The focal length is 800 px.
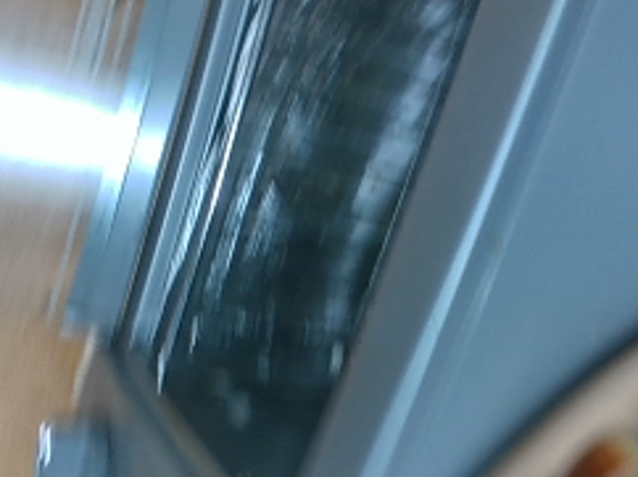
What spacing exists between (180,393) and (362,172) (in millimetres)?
138

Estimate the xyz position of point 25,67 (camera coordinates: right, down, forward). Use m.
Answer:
(-0.136, -0.079, 0.382)

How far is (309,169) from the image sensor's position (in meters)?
0.378

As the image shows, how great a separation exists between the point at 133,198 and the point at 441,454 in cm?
18.5

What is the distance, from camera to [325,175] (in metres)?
0.384

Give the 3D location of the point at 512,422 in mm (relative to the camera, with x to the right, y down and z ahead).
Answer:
(57, 54, 235)

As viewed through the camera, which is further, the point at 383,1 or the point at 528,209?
the point at 383,1

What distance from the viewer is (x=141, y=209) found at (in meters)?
0.354

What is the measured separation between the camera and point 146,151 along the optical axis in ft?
1.140

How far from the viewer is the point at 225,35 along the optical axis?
32.6 cm

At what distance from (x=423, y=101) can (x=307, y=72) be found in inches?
2.55

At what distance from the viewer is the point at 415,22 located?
1.228ft

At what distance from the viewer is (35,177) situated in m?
0.402

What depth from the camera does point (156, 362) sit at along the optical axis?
13.71 inches

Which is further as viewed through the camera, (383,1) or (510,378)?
(383,1)

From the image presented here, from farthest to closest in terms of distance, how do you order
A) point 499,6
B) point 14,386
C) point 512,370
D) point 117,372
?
point 14,386 > point 117,372 > point 512,370 > point 499,6

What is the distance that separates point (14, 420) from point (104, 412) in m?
0.128

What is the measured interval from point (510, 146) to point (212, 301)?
0.203 m

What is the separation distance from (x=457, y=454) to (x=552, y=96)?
10.5cm

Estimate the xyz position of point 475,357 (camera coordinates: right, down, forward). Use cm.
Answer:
(4.3, 3.3, 22.1)

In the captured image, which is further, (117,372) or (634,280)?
(117,372)

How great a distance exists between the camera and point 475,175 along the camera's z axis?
8.19 inches

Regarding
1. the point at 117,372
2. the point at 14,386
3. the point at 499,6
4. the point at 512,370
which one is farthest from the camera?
the point at 14,386
